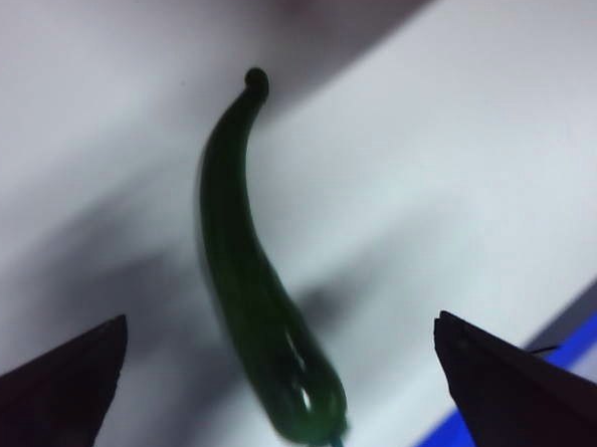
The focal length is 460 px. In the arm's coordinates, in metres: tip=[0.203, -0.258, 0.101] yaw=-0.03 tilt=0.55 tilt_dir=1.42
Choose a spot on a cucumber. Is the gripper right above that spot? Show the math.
Cucumber: at (256, 286)
Where the gripper would land: (275, 328)
Gap right in the image ≈ -0.007 m
Gap up in the image ≈ 0.016 m
Image right, in the arm's axes = (cos(yaw), sin(yaw)) = (cos(-0.03), sin(-0.03)) = (1.000, -0.030)
Image up, in the arm's axes = (-sin(yaw), cos(yaw)) = (0.030, 1.000)
Move = gap right · image right + gap up · image up = -0.007 · (1.000, -0.030) + 0.016 · (0.030, 1.000) = (-0.007, 0.016) m
Target = tip + move = (0.203, -0.258) + (-0.007, 0.016) = (0.196, -0.242) m
Distance to move = √((-0.007)² + 0.016²) = 0.017 m
Lined up (within 0.02 m)? 0.017 < 0.02, so yes
